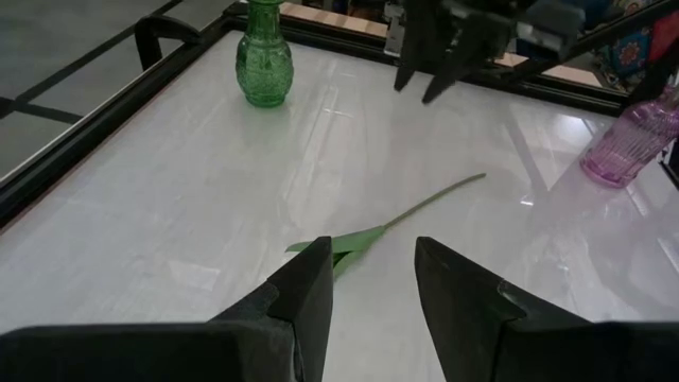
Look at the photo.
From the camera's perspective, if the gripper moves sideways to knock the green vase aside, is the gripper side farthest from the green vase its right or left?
Right.

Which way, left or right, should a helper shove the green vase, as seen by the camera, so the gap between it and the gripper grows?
Left.

